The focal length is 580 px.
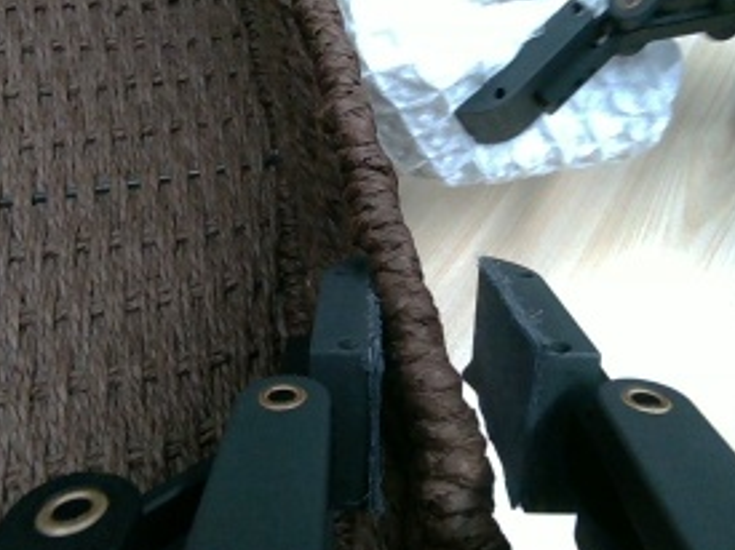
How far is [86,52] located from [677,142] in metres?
0.28

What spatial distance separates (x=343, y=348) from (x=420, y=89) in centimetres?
9.2

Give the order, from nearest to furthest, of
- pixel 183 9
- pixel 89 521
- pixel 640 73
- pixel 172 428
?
1. pixel 89 521
2. pixel 640 73
3. pixel 172 428
4. pixel 183 9

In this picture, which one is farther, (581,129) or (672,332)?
(672,332)

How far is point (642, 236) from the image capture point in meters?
0.26

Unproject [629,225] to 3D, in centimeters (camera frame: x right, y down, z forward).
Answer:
(11.7, -2.2, 25.7)

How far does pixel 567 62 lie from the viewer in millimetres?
145

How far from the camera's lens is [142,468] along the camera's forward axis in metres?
0.18

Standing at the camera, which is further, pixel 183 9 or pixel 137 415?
pixel 183 9

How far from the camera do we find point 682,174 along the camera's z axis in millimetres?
275

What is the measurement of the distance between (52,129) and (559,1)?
0.19 m

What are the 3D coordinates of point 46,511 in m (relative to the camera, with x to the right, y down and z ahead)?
(-0.032, 0.023, 0.058)

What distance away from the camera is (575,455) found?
0.08m

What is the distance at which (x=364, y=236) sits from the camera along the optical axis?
0.345 feet

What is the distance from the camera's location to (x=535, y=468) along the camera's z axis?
3.15 inches

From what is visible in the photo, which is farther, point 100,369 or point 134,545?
point 100,369

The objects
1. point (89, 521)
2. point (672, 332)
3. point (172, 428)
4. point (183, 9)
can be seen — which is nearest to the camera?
point (89, 521)

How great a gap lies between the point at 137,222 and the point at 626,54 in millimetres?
173

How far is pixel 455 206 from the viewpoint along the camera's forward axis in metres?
0.25

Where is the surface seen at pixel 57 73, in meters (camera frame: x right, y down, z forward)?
(-0.129, -0.084, 0.240)

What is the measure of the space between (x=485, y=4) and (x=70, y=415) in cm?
17.4

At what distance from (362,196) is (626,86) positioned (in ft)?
0.34

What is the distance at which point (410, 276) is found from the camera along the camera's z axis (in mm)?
98
